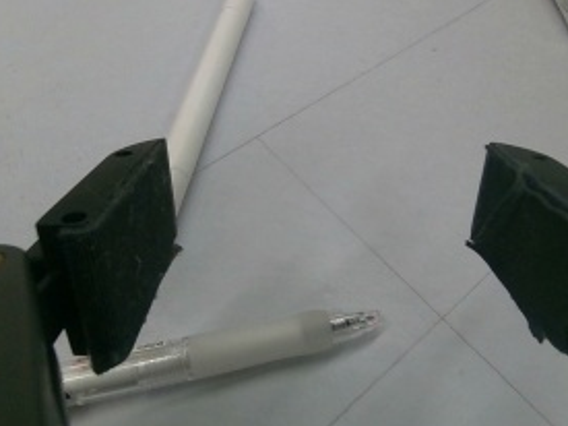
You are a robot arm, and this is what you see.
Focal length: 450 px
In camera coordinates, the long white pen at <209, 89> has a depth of 17.6 centimetres.
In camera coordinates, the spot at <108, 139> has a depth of 17.2 centimetres.
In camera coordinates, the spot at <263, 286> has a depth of 14.0 centimetres.
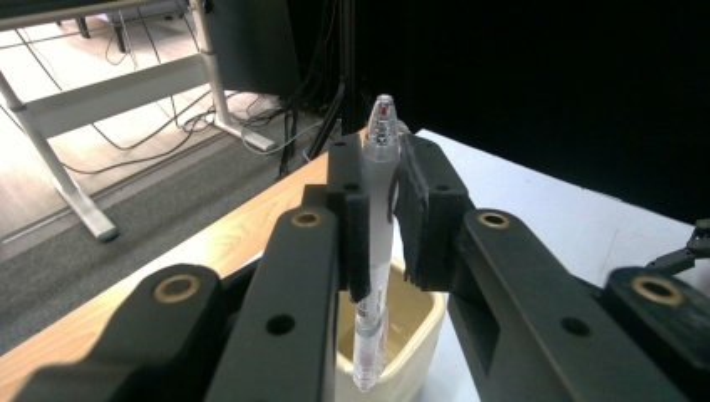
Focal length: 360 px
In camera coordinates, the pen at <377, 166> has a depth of 10.0 centimetres.
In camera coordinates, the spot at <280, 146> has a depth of 175.5 centimetres.
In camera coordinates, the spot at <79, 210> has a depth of 133.9 centimetres.
